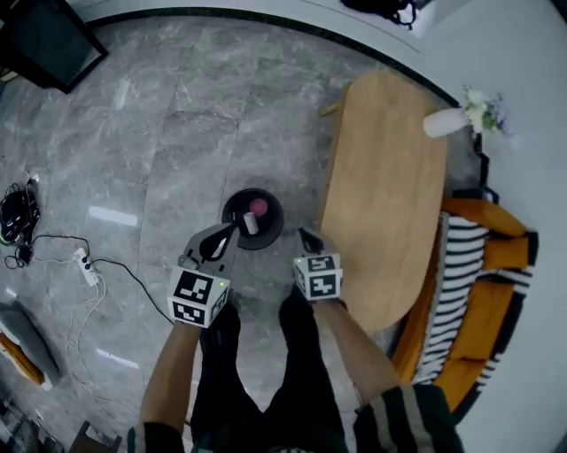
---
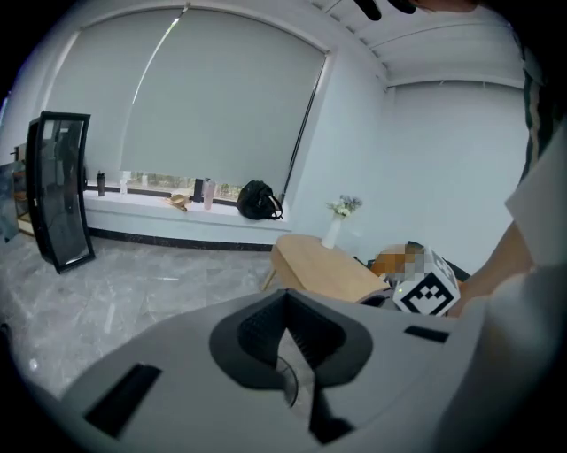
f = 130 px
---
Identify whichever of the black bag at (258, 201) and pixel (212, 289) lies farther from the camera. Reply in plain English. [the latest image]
That's the black bag at (258, 201).
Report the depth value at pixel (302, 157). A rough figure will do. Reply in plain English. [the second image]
Maybe 127 centimetres.
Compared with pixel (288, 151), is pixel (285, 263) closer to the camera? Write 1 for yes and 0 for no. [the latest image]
1
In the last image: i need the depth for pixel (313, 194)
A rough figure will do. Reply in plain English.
Maybe 138 centimetres.
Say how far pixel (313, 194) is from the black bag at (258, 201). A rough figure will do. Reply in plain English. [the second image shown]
The distance is about 61 centimetres.
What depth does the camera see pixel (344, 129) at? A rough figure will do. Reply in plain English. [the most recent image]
Roughly 120 centimetres from the viewpoint.
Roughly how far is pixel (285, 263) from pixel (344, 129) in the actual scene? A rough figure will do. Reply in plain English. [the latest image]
It's about 152 centimetres.
